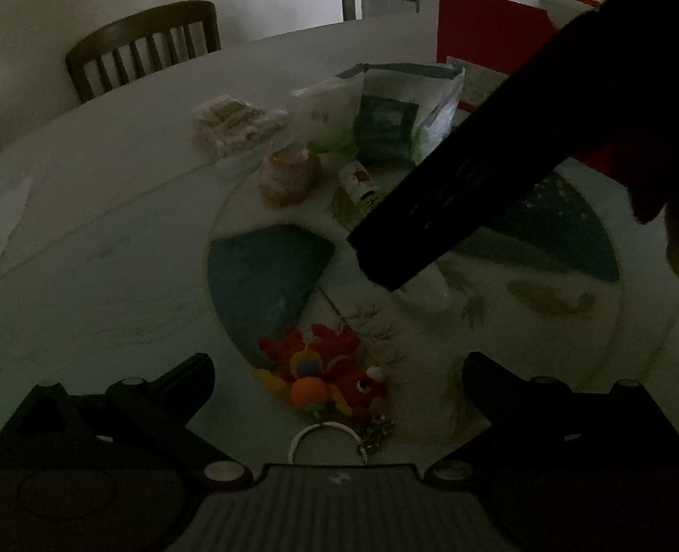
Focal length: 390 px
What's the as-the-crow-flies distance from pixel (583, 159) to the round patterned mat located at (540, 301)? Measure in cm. 15.8 cm.
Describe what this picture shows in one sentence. A dim view from above a black gripper shows a pale table with a red and orange plush toy on a keyring, a pink jar-like object, some plastic packaging and a dark object in the foreground, with a wooden chair behind.
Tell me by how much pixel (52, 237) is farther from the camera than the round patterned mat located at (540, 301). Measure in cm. 5.3 cm.
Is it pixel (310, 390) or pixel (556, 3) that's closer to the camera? Pixel (310, 390).
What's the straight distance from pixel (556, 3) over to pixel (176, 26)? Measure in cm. 95.4 cm.
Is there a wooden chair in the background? Yes, a wooden chair with a slatted back stands behind the table.
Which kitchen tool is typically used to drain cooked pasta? A colander
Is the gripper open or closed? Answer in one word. Open
